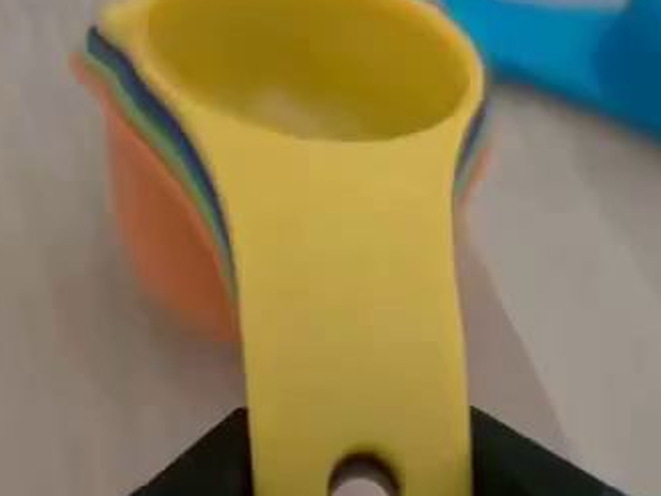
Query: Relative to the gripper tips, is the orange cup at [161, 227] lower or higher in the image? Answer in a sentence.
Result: The orange cup at [161, 227] is higher in the image.
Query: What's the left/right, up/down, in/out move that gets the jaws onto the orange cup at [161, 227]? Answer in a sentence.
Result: To touch the orange cup at [161, 227], the robot must shift its gripper 38 mm to the left, 23 mm up and 52 mm forward.
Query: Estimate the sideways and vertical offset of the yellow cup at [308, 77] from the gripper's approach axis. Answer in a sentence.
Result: The sideways and vertical offset from the gripper's axis to the yellow cup at [308, 77] is 5 mm to the left and 56 mm up.
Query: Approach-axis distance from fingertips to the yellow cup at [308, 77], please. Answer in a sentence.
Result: Projected onto the approach axis, the distance from the fingertips to the yellow cup at [308, 77] comes to 54 mm.
